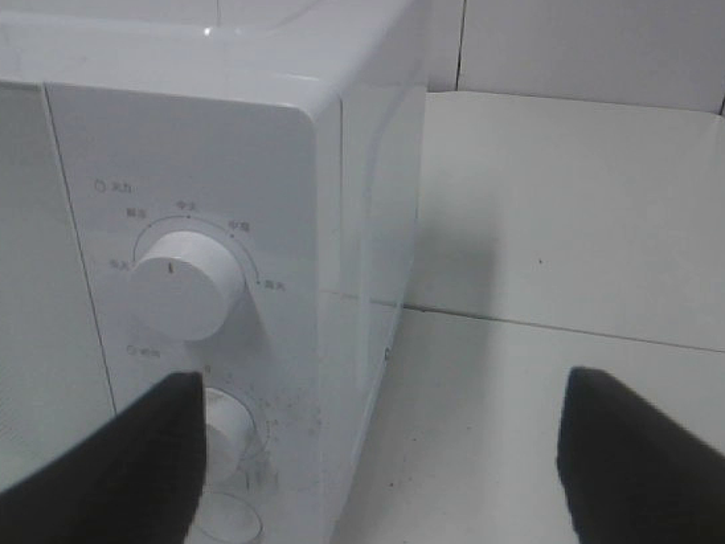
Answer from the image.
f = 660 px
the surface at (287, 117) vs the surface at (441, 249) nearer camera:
surface at (287, 117)
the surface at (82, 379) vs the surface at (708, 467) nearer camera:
surface at (708, 467)
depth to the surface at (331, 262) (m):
0.256
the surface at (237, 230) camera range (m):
0.235
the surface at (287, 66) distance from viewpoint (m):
0.245
